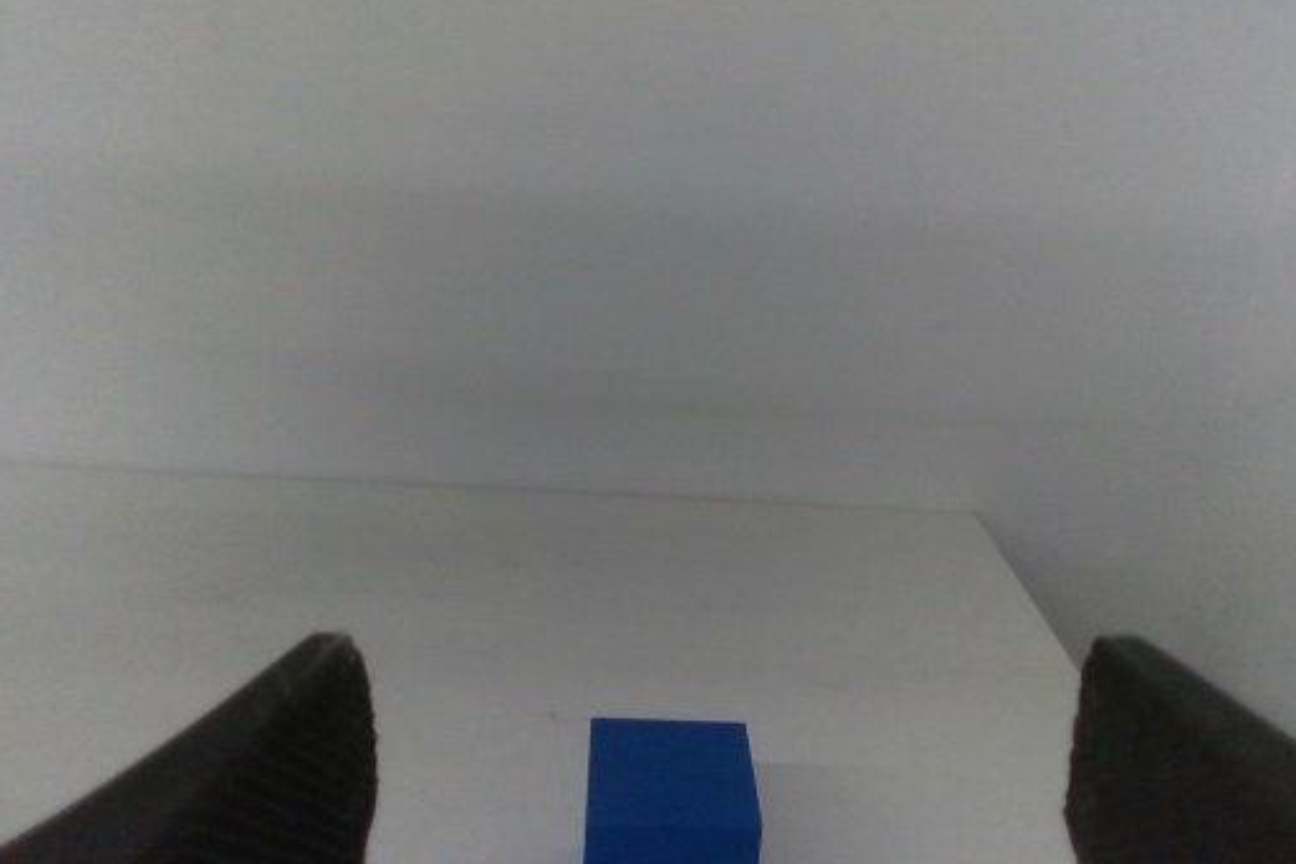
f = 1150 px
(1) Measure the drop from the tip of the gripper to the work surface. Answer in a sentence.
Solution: The tips are 194 mm up.
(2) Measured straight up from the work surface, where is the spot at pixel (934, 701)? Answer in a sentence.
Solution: It's 0 mm up.
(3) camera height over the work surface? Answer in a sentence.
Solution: The camera is at 260 mm.
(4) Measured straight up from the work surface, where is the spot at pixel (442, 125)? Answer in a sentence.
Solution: It's 201 mm up.
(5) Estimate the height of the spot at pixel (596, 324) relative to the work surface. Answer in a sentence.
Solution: It's 100 mm up.
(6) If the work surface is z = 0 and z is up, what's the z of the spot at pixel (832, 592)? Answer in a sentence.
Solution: Its height is 0 mm.
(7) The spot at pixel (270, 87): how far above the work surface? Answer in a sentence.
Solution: Its height is 214 mm.
